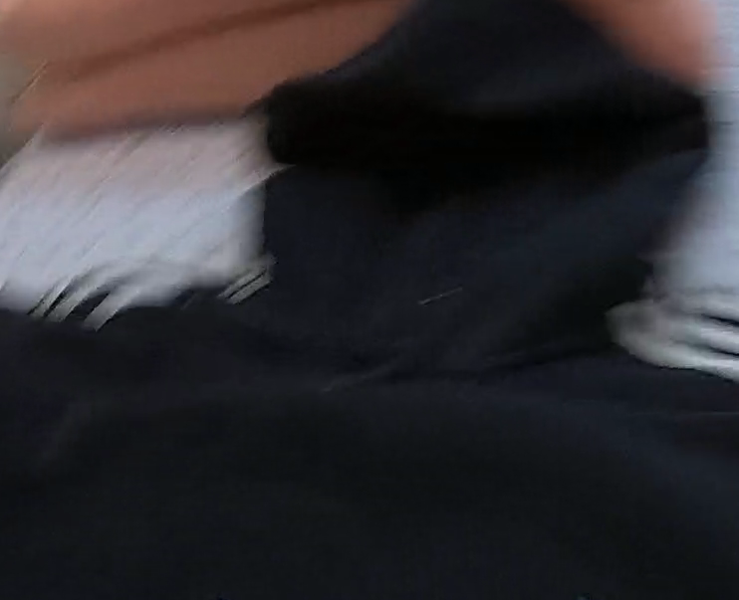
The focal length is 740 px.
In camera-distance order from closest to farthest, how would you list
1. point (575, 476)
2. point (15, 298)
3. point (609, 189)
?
1. point (575, 476)
2. point (609, 189)
3. point (15, 298)

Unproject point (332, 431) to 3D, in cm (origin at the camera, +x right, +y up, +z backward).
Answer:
(-1.4, -4.8, -27.1)

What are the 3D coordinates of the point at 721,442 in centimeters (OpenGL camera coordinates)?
(11.4, -4.3, -21.7)

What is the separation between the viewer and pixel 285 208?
14.53 inches

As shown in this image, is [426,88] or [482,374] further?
[426,88]

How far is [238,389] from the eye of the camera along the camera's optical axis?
300 mm

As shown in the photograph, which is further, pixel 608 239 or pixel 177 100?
pixel 177 100

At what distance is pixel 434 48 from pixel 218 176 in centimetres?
18.6

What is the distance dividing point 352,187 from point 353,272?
0.060m

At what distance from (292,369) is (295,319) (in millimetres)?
25

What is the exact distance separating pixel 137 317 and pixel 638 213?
0.238m

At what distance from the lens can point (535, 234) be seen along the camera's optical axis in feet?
1.026

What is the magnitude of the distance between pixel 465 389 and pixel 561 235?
8.4 cm

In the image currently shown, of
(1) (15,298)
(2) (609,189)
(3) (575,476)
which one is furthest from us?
(1) (15,298)

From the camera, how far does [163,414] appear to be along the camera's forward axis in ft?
0.981

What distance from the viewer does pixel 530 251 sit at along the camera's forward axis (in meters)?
0.306

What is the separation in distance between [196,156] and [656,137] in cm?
31.9

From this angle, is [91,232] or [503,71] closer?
[503,71]

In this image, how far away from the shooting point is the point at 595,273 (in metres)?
0.288

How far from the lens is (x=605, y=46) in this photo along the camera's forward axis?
0.361 m

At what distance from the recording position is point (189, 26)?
542 millimetres

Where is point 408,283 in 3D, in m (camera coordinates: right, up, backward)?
(0.017, 0.007, -0.317)

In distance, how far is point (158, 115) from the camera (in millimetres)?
596
